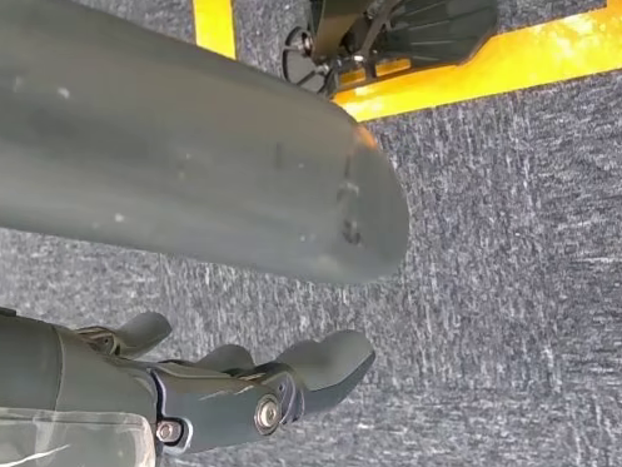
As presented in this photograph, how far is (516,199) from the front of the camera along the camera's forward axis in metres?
0.559

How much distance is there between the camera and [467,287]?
1.902ft

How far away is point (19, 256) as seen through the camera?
868 millimetres

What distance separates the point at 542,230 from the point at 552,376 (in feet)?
0.452

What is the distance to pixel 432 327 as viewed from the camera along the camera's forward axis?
0.595 meters

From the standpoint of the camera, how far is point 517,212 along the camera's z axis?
560 mm

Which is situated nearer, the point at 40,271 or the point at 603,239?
the point at 603,239

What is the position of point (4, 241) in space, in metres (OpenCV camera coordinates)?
(-0.544, 0.014, 0.885)

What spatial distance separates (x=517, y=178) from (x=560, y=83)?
95 mm

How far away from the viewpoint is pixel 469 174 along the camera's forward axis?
0.576 metres

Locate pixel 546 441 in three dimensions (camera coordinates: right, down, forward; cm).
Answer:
(22.0, 19.8, 55.7)

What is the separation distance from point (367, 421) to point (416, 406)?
6.0cm

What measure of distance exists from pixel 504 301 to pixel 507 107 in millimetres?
191

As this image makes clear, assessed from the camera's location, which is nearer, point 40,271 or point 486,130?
point 486,130

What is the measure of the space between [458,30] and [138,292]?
53.0 centimetres

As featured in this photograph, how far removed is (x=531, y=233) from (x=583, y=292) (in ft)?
0.225

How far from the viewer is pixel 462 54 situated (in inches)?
22.04

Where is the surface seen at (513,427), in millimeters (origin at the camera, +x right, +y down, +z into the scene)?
(194, 189, 567)

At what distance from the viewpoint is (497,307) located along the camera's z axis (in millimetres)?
569

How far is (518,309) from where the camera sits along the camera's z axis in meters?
0.562
